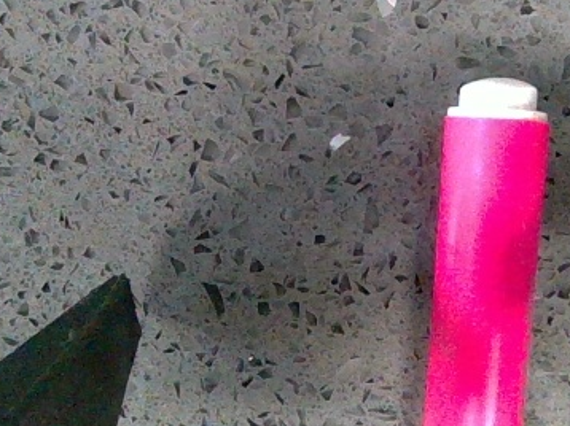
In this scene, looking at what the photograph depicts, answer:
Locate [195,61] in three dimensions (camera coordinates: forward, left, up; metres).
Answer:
(0.104, 0.015, 0.025)

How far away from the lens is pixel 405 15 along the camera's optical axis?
0.10 meters

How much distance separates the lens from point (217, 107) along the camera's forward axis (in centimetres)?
10.4

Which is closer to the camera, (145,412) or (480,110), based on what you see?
(480,110)

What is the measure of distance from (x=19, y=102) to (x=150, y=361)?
0.05 metres

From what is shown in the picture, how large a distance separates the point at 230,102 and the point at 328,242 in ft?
0.09

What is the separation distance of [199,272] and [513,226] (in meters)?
0.05

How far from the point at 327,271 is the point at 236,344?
0.02 m

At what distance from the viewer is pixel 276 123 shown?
0.10 meters

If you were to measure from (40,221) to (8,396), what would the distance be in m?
0.04

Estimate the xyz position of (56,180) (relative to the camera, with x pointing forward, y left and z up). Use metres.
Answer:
(0.109, 0.038, 0.006)

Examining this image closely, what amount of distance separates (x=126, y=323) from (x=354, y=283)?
1.40 inches

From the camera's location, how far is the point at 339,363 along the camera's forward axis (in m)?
0.11

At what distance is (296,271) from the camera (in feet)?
0.34

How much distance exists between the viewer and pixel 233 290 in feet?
0.35

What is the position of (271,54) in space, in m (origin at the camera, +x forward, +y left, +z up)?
(0.102, 0.002, 0.026)

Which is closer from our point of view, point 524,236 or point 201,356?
point 524,236

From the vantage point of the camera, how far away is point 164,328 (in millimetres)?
109

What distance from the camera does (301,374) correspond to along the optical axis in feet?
0.35

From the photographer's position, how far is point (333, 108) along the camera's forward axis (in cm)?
10.1
